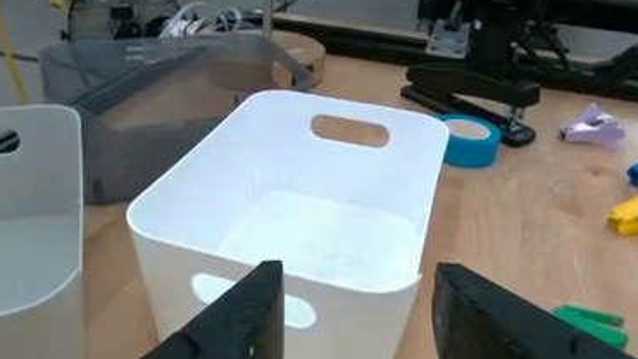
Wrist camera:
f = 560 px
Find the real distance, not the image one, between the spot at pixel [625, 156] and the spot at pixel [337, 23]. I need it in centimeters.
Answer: About 44.1 centimeters.
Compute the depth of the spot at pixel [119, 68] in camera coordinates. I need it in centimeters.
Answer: About 49.5 centimeters.
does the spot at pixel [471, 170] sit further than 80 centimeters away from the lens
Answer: No.
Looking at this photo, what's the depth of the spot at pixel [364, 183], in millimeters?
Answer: About 412 millimeters.
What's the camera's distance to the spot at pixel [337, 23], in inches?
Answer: About 32.5 inches.
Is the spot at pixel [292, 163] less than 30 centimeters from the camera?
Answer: No.
